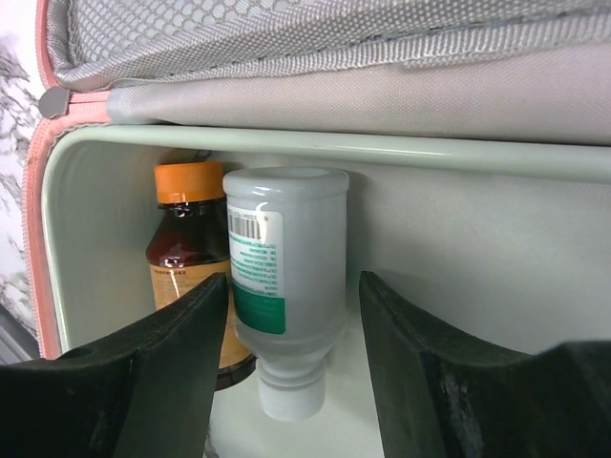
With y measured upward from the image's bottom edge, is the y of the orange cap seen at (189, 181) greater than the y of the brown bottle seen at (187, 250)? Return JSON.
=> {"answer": "yes"}
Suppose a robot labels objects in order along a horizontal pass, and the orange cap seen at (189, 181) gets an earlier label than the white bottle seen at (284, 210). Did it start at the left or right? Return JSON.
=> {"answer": "left"}
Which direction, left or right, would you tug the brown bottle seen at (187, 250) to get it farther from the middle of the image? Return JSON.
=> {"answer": "left"}
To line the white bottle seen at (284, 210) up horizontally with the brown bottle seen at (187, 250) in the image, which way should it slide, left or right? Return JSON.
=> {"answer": "left"}
